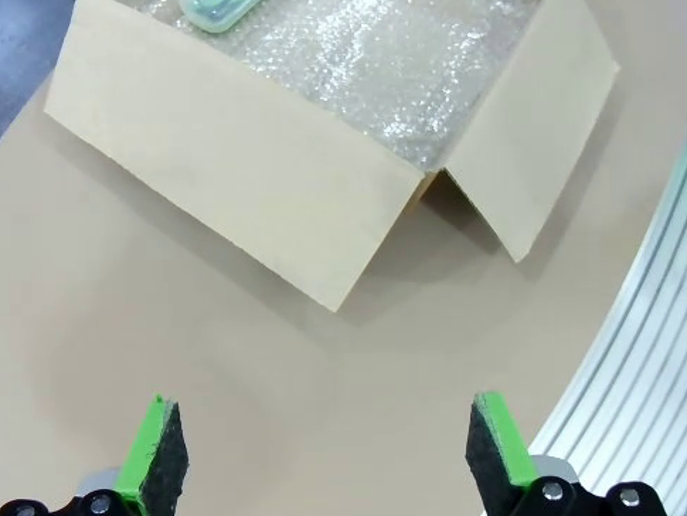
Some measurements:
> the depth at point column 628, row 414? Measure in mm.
Its depth is about 564 mm.
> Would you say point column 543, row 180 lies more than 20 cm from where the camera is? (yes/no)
Yes.
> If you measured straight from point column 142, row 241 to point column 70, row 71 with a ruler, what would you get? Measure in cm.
Approximately 17.5 cm.
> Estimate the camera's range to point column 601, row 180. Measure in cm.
Somewhere near 46.1 cm.
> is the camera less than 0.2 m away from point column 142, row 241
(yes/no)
No.
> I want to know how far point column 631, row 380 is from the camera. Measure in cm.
Somewhere near 57.2 cm.
